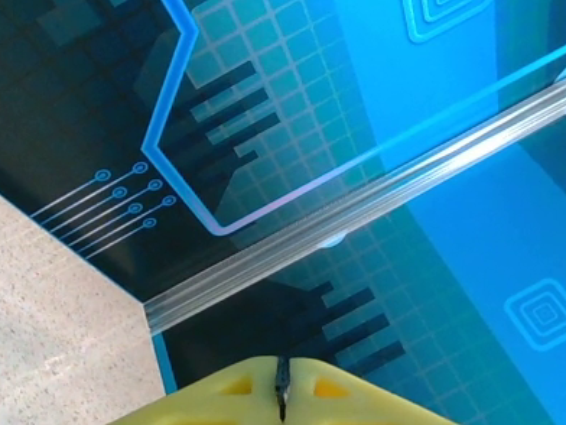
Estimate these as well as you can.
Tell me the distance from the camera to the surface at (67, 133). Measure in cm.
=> About 58.6 cm.
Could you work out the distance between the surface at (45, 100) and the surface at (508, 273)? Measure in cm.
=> About 60.2 cm.
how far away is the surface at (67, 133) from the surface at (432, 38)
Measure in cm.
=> About 44.6 cm.
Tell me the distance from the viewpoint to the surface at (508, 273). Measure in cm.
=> About 74.9 cm.
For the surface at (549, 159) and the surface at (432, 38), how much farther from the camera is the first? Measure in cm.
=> About 12.2 cm.
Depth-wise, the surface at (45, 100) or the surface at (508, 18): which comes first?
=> The surface at (45, 100).
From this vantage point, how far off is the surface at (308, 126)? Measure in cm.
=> About 71.9 cm.
